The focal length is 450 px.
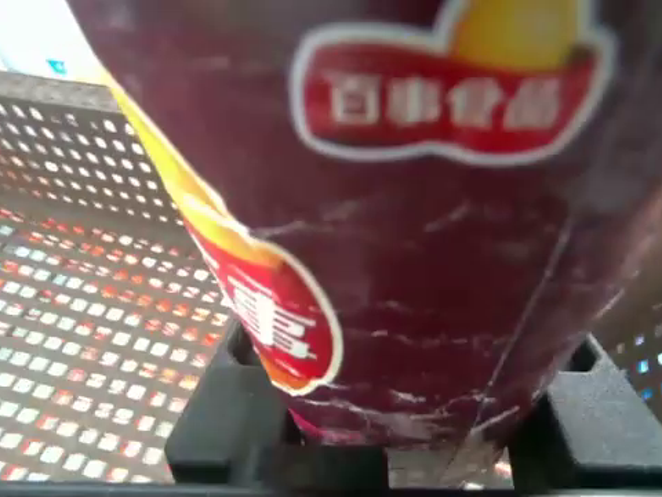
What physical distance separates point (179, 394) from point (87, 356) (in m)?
0.053

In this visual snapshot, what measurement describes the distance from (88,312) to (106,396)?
4.9 cm

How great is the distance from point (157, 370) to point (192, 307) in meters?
0.035

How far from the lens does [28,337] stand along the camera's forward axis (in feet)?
0.774

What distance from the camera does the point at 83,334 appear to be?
23.4cm

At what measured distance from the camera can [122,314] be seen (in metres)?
0.238

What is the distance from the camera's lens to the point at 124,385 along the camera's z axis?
0.217m

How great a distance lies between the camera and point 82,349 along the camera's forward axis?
22.9cm

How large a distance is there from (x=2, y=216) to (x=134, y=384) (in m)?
0.148

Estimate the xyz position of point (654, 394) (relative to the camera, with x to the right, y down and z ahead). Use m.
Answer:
(0.120, 0.054, 0.158)

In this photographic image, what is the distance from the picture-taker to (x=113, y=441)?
0.203 metres

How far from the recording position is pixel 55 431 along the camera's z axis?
0.208 meters

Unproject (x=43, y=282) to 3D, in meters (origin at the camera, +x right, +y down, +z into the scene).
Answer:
(-0.156, 0.018, 0.253)

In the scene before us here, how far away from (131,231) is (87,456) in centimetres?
11.9

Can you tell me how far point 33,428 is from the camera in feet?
0.690

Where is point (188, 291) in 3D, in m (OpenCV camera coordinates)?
(-0.074, 0.023, 0.241)

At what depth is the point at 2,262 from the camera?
263 millimetres
